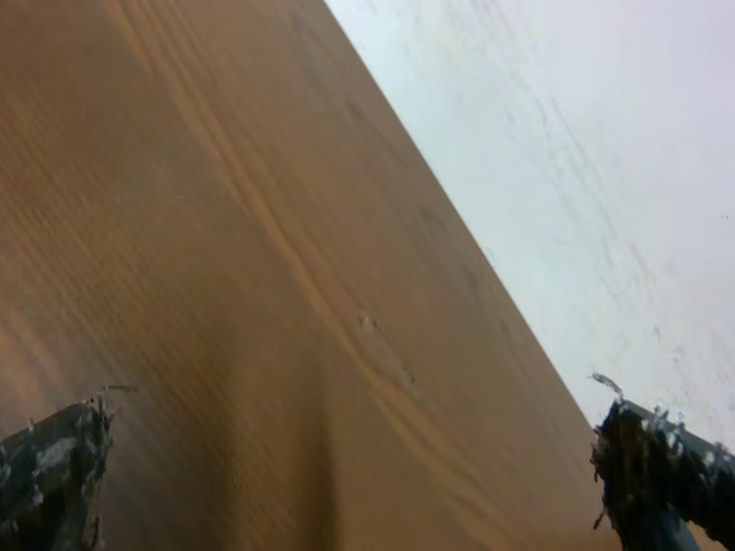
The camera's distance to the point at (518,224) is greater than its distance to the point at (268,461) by 36 centimetres.
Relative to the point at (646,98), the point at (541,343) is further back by 15 centimetres.
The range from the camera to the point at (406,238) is 48 centimetres.
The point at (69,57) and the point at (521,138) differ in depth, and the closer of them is the point at (69,57).
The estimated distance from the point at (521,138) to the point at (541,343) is 27 centimetres.
